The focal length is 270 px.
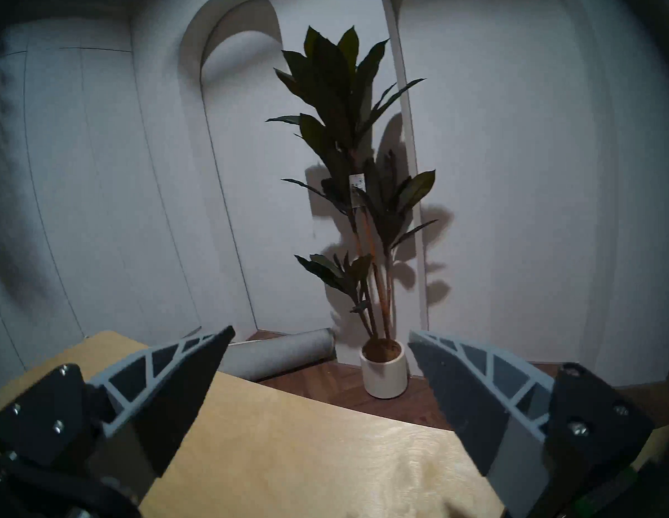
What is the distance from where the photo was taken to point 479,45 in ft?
3.209

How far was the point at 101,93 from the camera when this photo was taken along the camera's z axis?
1.363 meters

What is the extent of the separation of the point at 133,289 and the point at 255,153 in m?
1.207

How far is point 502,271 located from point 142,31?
2.667 meters

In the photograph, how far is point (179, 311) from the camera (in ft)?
6.445

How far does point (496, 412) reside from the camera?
0.209 feet

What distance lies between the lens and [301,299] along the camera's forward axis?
1832mm

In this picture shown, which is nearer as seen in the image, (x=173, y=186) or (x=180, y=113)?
(x=180, y=113)

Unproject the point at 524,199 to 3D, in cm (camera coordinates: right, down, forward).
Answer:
(82.9, -25.8, 110.8)

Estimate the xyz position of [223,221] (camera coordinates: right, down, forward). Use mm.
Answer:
(-768, -260, 1829)

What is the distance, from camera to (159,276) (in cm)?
181.4

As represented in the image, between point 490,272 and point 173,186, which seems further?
point 173,186

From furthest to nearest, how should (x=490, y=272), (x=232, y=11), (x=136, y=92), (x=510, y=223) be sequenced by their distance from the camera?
(x=136, y=92)
(x=232, y=11)
(x=490, y=272)
(x=510, y=223)

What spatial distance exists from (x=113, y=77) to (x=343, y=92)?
1717mm

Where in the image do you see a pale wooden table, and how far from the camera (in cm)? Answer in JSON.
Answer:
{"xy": [283, 445], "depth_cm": 29.3}

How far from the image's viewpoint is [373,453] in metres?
0.267

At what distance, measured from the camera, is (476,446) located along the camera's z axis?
0.071 meters

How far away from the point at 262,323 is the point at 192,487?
6.238ft
